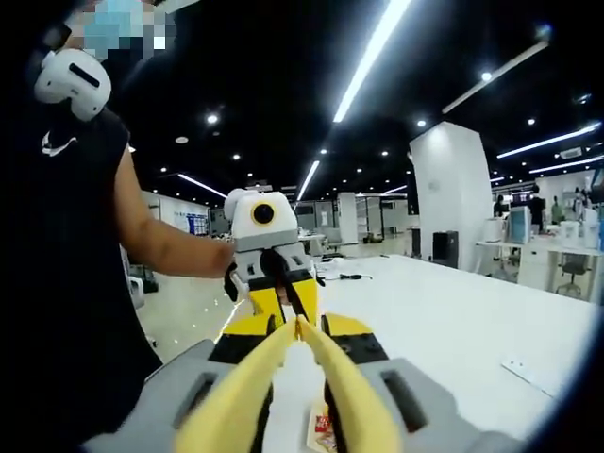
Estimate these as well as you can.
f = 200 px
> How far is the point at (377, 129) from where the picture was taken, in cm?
297.7 cm.
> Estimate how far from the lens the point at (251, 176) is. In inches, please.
Estimated at 193.2 in.
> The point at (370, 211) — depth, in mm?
That's 5244 mm.
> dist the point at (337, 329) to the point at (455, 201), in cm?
Around 307.4 cm, point to point.
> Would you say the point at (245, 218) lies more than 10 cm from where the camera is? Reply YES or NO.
YES
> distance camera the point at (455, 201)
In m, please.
I'd estimate 2.173 m.
